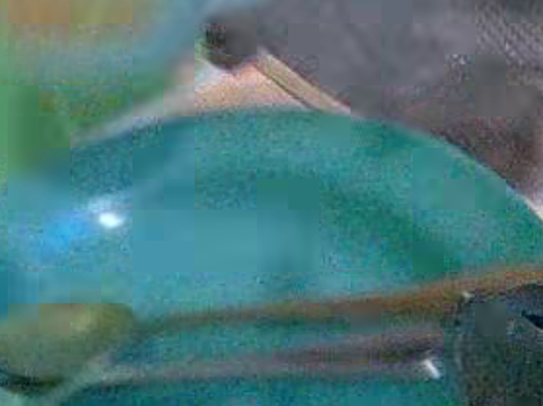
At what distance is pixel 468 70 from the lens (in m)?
0.59

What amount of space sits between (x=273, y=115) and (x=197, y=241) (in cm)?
5.1

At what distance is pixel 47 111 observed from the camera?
0.31 m

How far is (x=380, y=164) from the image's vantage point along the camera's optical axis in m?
0.27

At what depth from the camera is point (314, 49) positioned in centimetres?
51.3

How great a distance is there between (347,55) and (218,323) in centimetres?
31.5

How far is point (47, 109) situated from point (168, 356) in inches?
5.02

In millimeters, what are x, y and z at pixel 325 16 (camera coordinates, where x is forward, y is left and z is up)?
(503, -31, 114)

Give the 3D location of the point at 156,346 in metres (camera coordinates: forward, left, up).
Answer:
(0.242, 0.036, -0.045)

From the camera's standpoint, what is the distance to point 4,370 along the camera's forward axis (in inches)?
9.25

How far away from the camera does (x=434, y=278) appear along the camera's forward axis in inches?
9.59

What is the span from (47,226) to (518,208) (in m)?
0.15

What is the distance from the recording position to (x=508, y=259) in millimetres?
231

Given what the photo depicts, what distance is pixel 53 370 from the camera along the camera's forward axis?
0.764 feet

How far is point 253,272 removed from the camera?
0.866 ft

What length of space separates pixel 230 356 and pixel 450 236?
2.93 inches

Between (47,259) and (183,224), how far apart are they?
0.05 meters

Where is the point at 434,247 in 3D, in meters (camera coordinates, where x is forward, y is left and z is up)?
(0.248, -0.048, -0.014)
